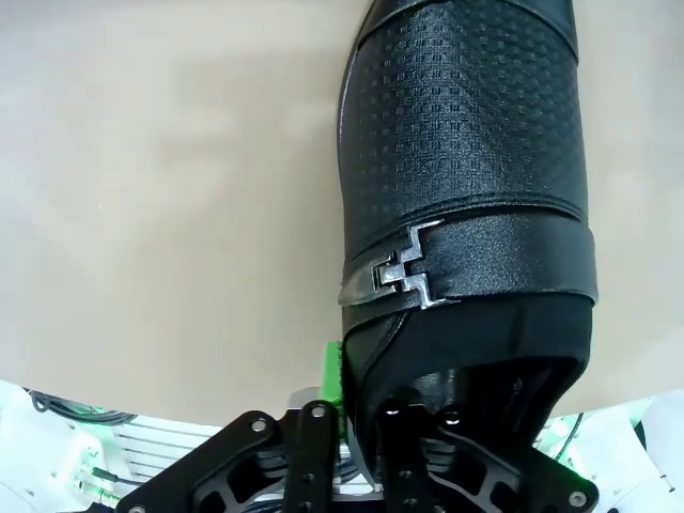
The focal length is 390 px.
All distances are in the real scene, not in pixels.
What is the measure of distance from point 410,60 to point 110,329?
7.77 inches

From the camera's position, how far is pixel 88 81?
0.14 m

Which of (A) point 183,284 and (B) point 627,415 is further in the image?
(B) point 627,415

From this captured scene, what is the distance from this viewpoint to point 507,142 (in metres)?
0.10

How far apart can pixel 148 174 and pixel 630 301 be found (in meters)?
0.29

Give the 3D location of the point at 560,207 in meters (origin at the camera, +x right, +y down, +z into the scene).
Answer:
(0.063, -0.015, 0.097)

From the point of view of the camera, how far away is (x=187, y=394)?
0.21 metres

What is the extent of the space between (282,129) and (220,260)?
6.7 centimetres

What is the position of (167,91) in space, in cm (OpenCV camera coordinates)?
(-7.4, -7.2, 14.2)

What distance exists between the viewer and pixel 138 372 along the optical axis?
19.9 cm

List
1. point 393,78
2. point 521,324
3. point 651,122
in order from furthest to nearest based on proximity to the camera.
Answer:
point 651,122 > point 393,78 > point 521,324

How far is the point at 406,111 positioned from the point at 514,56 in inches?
1.61

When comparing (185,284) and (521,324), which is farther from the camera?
(185,284)

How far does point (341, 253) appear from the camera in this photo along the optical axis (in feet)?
0.58

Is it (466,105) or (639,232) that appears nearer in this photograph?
(466,105)

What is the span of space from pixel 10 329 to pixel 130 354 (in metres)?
0.10

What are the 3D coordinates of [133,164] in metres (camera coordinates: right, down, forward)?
(-0.094, -0.043, 0.154)

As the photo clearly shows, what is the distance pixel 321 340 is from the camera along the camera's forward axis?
0.20m

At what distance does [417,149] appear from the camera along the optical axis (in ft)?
0.36

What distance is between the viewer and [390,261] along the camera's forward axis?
0.10m

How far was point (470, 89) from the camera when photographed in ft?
0.34

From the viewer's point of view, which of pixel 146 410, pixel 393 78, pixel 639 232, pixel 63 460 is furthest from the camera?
pixel 63 460

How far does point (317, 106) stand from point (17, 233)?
177mm
